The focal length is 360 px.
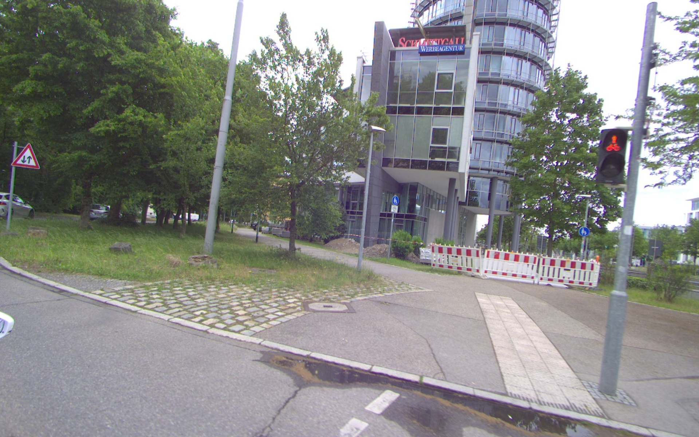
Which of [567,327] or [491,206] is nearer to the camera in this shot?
[567,327]

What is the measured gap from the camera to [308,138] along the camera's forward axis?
10763 millimetres

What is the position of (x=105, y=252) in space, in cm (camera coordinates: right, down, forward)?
(-605, 58, 883)

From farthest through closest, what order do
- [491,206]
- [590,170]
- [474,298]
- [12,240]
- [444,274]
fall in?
[491,206]
[590,170]
[444,274]
[12,240]
[474,298]

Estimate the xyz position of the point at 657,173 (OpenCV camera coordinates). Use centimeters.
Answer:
(974, -169, 1141)

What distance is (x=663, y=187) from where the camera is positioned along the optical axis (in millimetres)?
10915

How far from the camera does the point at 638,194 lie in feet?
13.0

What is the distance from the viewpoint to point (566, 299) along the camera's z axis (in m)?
9.83

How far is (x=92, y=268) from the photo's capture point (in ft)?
23.1

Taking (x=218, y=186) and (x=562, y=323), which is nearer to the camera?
(x=562, y=323)

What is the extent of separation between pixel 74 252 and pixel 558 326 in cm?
1022

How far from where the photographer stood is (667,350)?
5.66 metres

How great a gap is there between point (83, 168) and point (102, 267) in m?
9.26

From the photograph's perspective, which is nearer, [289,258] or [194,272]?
[194,272]

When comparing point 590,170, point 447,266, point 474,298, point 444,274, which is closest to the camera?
point 474,298

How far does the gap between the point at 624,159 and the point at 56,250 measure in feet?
35.4

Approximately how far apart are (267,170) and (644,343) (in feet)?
30.9

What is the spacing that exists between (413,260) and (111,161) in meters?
13.5

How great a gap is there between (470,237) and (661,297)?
4417 cm

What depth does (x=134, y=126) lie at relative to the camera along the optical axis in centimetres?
1171

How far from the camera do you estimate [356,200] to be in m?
46.8

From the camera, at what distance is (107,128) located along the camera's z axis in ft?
34.9

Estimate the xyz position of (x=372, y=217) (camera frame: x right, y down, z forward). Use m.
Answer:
(1.51, -0.73, 25.61)
